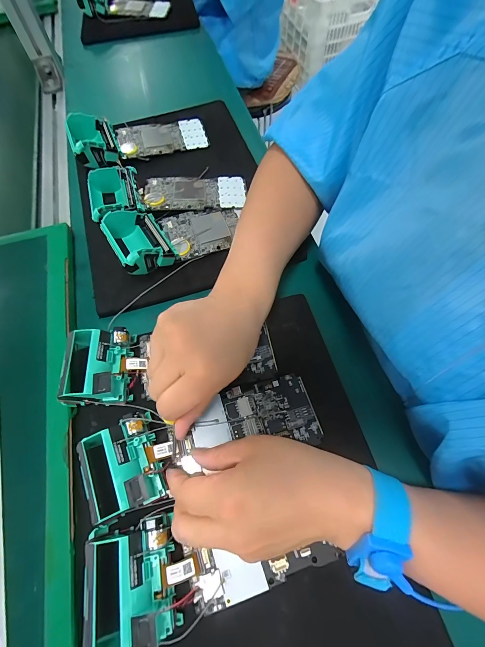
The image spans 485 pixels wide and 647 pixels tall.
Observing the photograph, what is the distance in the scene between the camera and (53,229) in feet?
1.180

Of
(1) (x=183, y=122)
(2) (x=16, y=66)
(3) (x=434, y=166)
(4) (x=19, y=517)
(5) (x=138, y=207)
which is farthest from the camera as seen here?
(2) (x=16, y=66)

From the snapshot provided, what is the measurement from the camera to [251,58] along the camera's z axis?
79.9 centimetres

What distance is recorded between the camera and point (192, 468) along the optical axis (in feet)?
0.801

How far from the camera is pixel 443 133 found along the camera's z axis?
19.8 centimetres

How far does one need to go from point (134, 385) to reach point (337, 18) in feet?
5.931

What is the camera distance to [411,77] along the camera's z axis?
0.191 metres

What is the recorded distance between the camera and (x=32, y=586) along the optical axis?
204 millimetres

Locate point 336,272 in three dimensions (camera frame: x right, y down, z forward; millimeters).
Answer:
(85, -46, 279)

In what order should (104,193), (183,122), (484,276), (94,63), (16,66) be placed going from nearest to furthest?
(484,276)
(104,193)
(183,122)
(94,63)
(16,66)

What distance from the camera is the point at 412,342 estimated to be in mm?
211

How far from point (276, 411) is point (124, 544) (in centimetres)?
15.2

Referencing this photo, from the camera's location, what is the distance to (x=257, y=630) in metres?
0.202

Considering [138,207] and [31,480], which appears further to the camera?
[138,207]

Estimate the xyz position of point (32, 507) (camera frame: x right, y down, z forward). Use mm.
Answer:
(-175, 153, 229)

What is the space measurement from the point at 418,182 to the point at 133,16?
754 millimetres

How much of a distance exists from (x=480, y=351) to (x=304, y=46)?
5.652ft

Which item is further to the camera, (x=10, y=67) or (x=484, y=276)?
(x=10, y=67)

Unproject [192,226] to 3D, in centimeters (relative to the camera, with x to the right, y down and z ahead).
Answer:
(-6.3, -11.7, 35.8)

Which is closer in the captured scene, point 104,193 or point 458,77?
point 458,77

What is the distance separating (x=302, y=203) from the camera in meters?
0.295

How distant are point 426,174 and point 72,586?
38.6 cm
